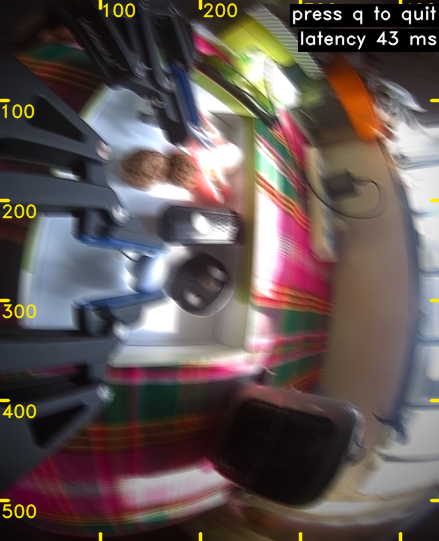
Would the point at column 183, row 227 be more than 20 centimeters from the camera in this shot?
no
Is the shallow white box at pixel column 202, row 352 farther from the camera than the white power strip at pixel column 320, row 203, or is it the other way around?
the white power strip
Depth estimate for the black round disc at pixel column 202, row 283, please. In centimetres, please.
~13.9 centimeters
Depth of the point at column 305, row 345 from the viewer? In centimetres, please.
~30.6 centimeters
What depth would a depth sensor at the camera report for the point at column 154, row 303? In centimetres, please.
~10.5 centimeters
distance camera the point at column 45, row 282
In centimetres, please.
~9.2 centimeters
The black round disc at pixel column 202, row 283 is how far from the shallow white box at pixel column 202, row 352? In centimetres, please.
~4.7 centimeters
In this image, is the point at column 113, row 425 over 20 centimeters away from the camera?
no
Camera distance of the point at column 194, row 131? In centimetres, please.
~13.0 centimeters
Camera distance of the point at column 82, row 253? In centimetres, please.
~10.8 centimeters
